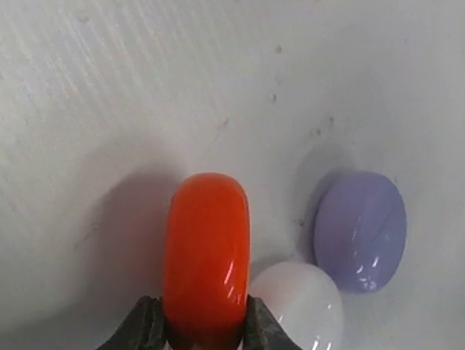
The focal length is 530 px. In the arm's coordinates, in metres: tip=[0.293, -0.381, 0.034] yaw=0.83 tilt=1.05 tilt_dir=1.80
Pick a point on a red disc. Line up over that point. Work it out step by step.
Red disc: at (207, 252)
Spot straight below the gripper: (169, 299)
Error right in the image: about -0.019 m (measured in the arm's xy plane; from this camera angle, the point appears right of the landing spot)
Error up in the image: about 0.018 m
Image right, in the arm's axes = (cos(yaw), sin(yaw)) = (cos(0.83), sin(0.83)) = (0.675, 0.738)
Image up, in the arm's axes = (-sin(yaw), cos(yaw)) = (-0.738, 0.675)
Move = error right * image right + error up * image up = -0.019 * (0.675, 0.738) + 0.018 * (-0.738, 0.675) = (-0.026, -0.002) m
New position = tip + move = (0.293, -0.381) + (-0.026, -0.002) = (0.267, -0.383) m
Length of the move = sqrt((-0.026)^2 + (-0.002)^2) = 0.026 m
Lined up before moving (within 0.02 m)? 0.026 >= 0.02, so no
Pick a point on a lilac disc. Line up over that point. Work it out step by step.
Lilac disc: at (359, 228)
Spot straight below the gripper: (169, 299)
Error right in the image: about 0.074 m
Error up in the image: about 0.019 m
Image right, in the arm's axes = (cos(yaw), sin(yaw)) = (cos(0.83), sin(0.83)) = (0.675, 0.738)
Image up, in the arm's axes = (-sin(yaw), cos(yaw)) = (-0.738, 0.675)
Move = error right * image right + error up * image up = 0.074 * (0.675, 0.738) + 0.019 * (-0.738, 0.675) = (0.036, 0.067) m
New position = tip + move = (0.293, -0.381) + (0.036, 0.067) = (0.329, -0.314) m
Length of the move = sqrt(0.036^2 + 0.067^2) = 0.076 m
Lined up before moving (within 0.02 m)? 0.076 >= 0.02, so no
